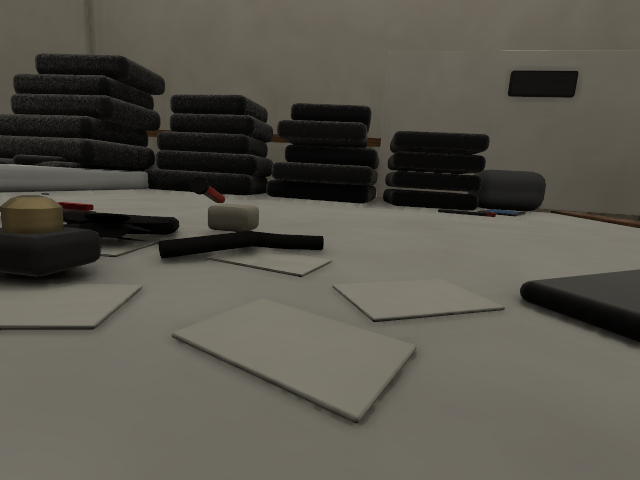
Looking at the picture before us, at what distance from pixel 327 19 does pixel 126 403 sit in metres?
2.87

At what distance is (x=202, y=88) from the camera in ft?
8.94

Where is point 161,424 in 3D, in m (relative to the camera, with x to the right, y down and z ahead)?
(-0.055, 0.064, 0.119)

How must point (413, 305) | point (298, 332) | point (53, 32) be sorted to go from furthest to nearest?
point (53, 32)
point (413, 305)
point (298, 332)

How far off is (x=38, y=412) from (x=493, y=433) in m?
0.16

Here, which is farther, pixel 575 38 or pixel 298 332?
pixel 575 38

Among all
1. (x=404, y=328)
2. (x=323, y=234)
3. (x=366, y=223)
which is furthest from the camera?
(x=366, y=223)

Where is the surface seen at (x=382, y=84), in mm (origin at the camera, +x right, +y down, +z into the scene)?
(452, -1124, 2478)

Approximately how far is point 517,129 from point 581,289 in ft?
6.25

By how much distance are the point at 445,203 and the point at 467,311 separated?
1.21 metres

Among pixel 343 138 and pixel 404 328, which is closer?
pixel 404 328

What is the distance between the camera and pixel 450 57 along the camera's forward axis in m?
1.84

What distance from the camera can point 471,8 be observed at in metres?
2.30

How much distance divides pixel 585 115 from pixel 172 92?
110.51 inches

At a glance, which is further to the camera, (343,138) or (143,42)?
(143,42)

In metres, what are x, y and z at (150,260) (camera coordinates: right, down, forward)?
(-0.164, 0.020, 0.332)

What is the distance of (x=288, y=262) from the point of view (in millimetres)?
345

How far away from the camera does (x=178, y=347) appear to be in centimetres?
17.2

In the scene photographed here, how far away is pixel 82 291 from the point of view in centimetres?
23.2

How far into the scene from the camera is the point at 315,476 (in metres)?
0.10

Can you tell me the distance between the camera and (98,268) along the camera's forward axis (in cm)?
29.6

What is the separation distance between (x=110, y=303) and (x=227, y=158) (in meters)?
1.33

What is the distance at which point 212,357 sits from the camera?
164mm
